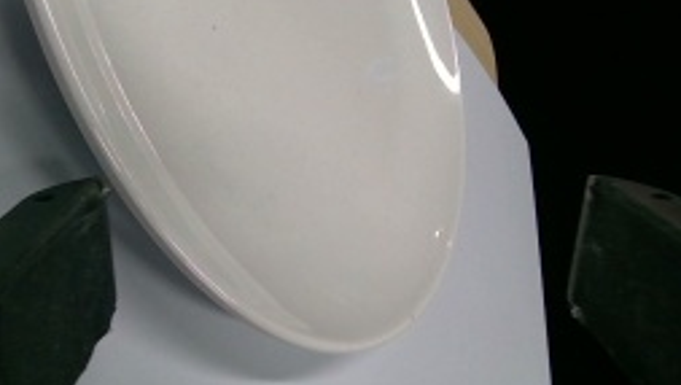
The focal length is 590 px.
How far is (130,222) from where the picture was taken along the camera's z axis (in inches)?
4.65

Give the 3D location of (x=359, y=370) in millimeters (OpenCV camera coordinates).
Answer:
(6, 58, 188)

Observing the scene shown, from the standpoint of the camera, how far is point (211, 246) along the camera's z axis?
0.117m

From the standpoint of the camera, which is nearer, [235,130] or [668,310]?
[668,310]

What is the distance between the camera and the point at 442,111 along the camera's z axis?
247 millimetres

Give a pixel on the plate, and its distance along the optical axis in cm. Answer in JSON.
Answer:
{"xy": [262, 87], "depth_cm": 15.8}

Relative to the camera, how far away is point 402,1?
23.5 cm

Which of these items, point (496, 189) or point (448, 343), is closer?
point (448, 343)

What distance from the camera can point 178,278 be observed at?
127mm

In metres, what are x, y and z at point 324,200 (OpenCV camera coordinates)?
(-0.005, 0.002, 0.175)

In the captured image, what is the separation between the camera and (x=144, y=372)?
115 mm

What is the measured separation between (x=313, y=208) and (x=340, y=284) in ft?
0.076

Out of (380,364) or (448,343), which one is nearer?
(380,364)

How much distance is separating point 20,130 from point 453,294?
21.0 cm

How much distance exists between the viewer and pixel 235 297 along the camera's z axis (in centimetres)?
11.7

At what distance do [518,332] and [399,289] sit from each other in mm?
197

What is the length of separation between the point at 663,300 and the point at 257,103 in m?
0.107

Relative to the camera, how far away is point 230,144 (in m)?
0.144
